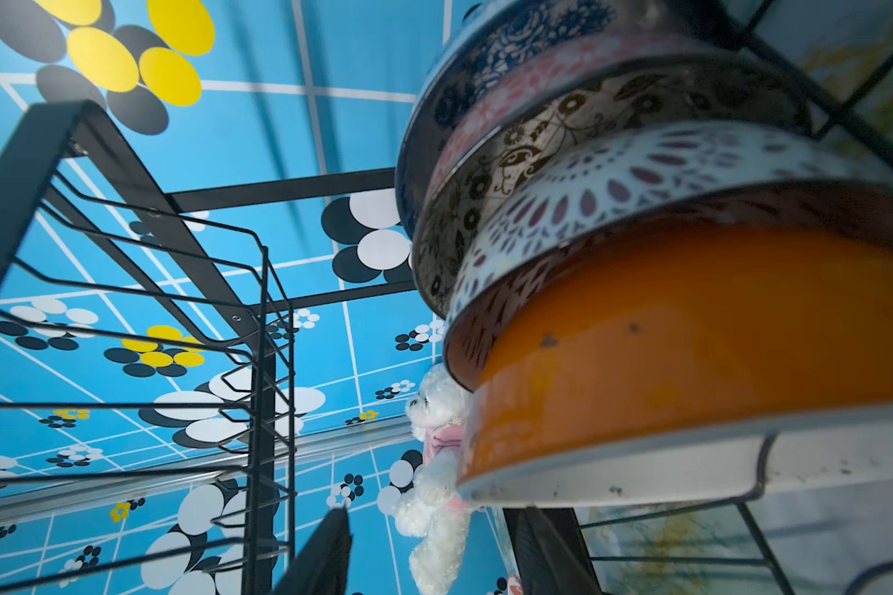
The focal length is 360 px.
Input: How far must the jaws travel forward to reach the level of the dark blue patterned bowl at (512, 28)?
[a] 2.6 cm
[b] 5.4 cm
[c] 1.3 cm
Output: [b] 5.4 cm
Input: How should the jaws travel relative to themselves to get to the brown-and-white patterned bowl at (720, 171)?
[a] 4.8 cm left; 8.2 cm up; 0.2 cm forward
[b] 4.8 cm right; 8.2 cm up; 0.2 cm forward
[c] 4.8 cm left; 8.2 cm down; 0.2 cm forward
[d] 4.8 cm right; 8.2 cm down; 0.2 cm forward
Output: [b] 4.8 cm right; 8.2 cm up; 0.2 cm forward
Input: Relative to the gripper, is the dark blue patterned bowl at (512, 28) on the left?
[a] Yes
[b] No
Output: [b] No
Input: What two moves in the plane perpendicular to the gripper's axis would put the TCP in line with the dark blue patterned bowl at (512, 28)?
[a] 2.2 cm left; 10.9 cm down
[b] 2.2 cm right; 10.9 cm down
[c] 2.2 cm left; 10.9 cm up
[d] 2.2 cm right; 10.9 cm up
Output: [d] 2.2 cm right; 10.9 cm up
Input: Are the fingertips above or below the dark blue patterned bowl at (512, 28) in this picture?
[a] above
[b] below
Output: [b] below
